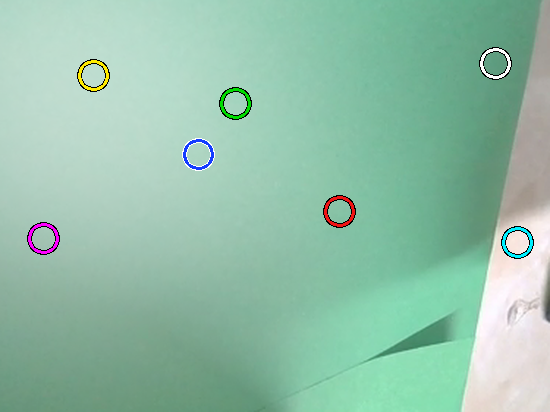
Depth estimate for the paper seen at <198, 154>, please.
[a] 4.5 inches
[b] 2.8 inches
b
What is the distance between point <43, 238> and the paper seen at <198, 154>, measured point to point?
0.8 inches
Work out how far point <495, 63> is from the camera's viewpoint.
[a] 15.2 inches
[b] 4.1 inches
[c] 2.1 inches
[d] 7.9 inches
b
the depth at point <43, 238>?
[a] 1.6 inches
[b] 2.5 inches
b
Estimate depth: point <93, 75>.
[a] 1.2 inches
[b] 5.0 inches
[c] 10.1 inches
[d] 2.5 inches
d
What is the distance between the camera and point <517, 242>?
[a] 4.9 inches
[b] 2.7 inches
a
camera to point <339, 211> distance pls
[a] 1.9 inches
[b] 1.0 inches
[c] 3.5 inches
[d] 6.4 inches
c
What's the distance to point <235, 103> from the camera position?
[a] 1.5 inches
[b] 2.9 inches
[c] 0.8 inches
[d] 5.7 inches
b
